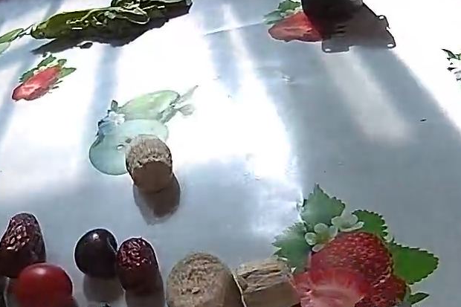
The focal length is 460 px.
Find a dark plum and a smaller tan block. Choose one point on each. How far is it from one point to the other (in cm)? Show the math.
Dark plum: at (96, 253), depth: about 22.8 cm
Smaller tan block: at (267, 286), depth: about 19.0 cm
Difference across the image: about 8.8 cm
Depth difference = 22.8 - 19.0 = 3.8 cm
Distance = sqrt(difference across the image^2 + depth difference^2) = sqrt(8.8^2 + 3.8^2) = 9.6 cm
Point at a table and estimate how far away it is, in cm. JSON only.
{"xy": [404, 137], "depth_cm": 26.0}
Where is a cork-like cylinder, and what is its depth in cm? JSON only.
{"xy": [204, 293], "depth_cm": 18.5}
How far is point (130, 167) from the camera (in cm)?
26.3
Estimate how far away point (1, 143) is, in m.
0.353
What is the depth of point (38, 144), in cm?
33.8
